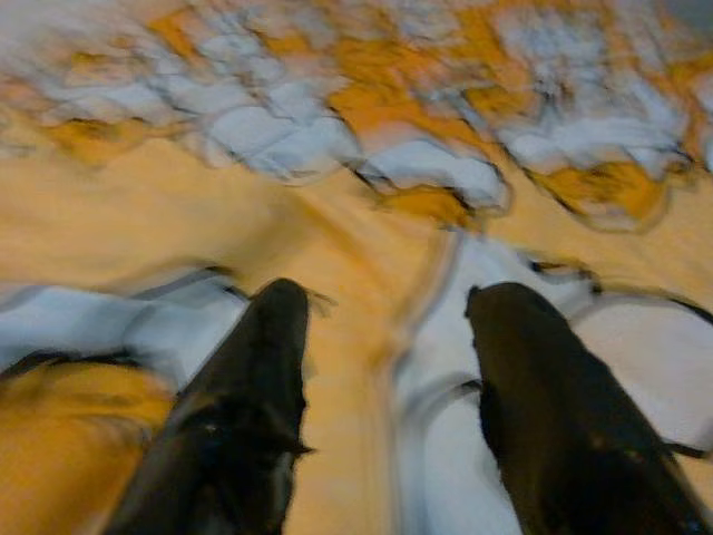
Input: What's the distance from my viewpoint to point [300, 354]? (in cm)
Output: I'd estimate 8 cm.
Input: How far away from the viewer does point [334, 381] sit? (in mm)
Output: 221 mm.
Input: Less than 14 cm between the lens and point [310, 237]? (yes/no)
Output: no
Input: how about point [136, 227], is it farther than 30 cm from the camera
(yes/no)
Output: no
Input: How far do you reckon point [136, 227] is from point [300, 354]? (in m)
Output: Somewhere around 0.20 m.
